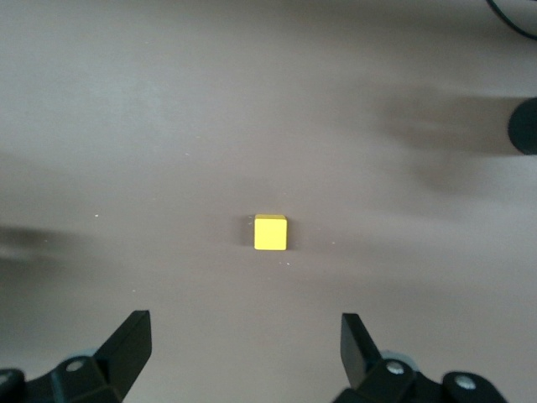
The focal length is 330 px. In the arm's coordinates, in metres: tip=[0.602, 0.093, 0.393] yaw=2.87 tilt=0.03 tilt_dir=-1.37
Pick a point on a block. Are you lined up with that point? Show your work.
Block: at (270, 232)
Where the gripper would land: (264, 220)
Error right in the picture ≈ 0.009 m
Error up in the picture ≈ -0.018 m
Picture right, in the arm's axes = (cos(yaw), sin(yaw)) = (cos(2.87), sin(2.87)) = (-0.963, 0.268)
Picture up, in the arm's axes = (-sin(yaw), cos(yaw)) = (-0.268, -0.963)
Move = error right × picture right + error up × picture up = 0.009 × (-0.963, 0.268) + (-0.018) × (-0.268, -0.963) = (-0.004, 0.020) m
New position = tip + move = (0.602, 0.093) + (-0.004, 0.020) = (0.598, 0.113) m
Distance to move = √((-0.004)² + 0.020²) = 0.02040 m
Lined up (within 0.02 m)? 0.02040 ≥ 0.02, so no
